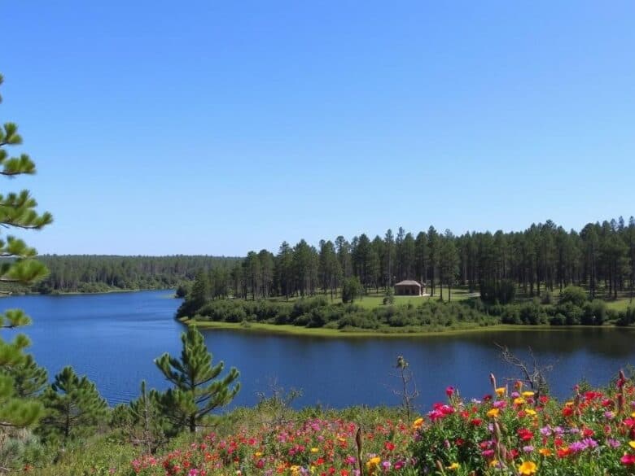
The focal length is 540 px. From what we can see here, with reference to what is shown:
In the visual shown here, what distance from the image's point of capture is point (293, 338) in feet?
194

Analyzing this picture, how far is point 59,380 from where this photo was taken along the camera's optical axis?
18469 millimetres

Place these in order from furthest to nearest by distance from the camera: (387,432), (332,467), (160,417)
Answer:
(160,417), (387,432), (332,467)

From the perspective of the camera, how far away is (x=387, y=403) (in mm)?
28715

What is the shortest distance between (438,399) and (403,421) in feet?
62.0

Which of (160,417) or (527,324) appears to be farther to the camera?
(527,324)

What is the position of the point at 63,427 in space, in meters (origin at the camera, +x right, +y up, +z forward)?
(-8.75, -6.53, 18.59)

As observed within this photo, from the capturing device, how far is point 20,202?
8.13m

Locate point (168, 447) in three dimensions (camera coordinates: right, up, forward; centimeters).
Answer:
(-339, -478, 1231)

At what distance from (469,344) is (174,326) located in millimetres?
41819

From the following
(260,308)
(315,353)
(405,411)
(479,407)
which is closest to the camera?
(479,407)

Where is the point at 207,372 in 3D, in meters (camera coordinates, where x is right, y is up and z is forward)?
(-3.57, -4.35, 17.43)

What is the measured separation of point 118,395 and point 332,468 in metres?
32.8

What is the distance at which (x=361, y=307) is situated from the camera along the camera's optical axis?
70737 mm

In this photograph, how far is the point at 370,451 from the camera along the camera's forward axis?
247 inches

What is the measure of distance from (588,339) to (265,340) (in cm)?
3234

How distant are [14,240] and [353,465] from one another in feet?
19.9

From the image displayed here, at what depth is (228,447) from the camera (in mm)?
7870

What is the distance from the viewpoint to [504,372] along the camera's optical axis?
1371 inches

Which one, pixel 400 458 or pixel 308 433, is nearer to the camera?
pixel 400 458

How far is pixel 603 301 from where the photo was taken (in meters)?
67.0

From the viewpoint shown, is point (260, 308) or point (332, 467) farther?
point (260, 308)

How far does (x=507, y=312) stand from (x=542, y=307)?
4.29m
